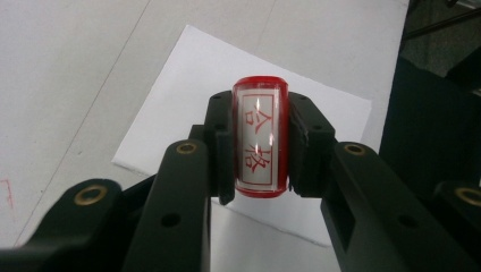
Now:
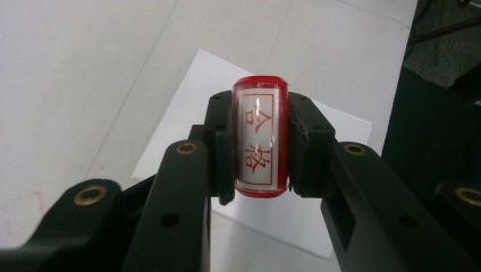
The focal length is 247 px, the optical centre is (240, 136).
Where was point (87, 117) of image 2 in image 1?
[63, 97]
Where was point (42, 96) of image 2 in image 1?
[12, 75]
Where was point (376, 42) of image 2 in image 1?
[373, 20]
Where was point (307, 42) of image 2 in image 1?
[302, 19]
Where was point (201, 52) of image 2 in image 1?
[189, 28]
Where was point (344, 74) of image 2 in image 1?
[341, 52]
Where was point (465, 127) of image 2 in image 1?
[463, 115]
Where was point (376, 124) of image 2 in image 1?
[375, 103]
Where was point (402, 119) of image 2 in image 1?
[399, 107]
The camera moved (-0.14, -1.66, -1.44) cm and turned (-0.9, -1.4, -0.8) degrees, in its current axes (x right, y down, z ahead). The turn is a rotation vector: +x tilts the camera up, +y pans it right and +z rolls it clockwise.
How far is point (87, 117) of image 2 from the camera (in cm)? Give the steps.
Match in image 1: (63, 97)
Lens distortion: small
Without the rotation = (63, 97) rotated by (0.9, 1.4, 0.8) degrees = (72, 91)
Parallax in y = 91 - 117 = -26 px
Pixels from centre = 91 - 136 = -45 px
Depth = (focal length × move down - pixels from centre × move ahead) / parallax = (247 × (-1.66) - (-45) × (-1.44)) / (-26) = (-410.02 - 64.8) / (-26) = -474.82 / (-26) = 18.3 cm
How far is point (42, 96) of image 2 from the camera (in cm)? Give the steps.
Match in image 1: (12, 75)
Lens distortion: small
Without the rotation = (12, 75) rotated by (0.9, 1.4, 0.8) degrees = (23, 69)
Parallax in y = 69 - 96 = -27 px
Pixels from centre = 69 - 136 = -67 px
Depth = (focal length × move down - pixels from centre × move ahead) / parallax = (247 × (-1.66) - (-67) × (-1.44)) / (-27) = (-410.02 - 96.48) / (-27) = -506.5 / (-27) = 18.8 cm
